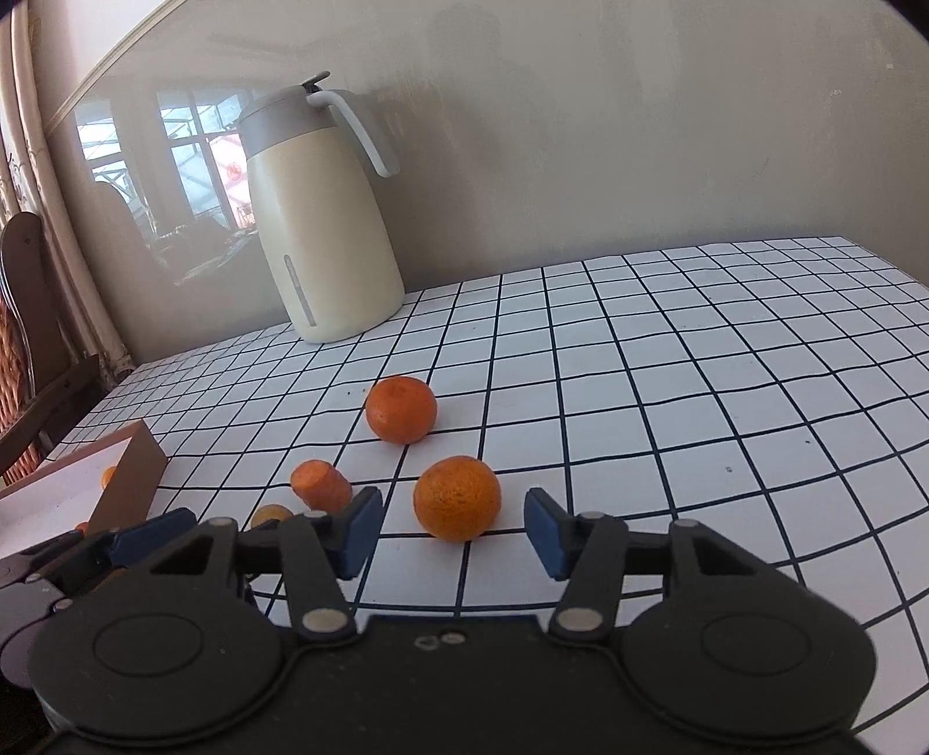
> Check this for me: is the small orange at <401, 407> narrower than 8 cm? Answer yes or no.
Yes.
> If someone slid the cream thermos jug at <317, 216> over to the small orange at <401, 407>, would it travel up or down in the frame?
Down.
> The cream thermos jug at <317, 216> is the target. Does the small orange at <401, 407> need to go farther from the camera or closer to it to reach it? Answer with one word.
Farther.
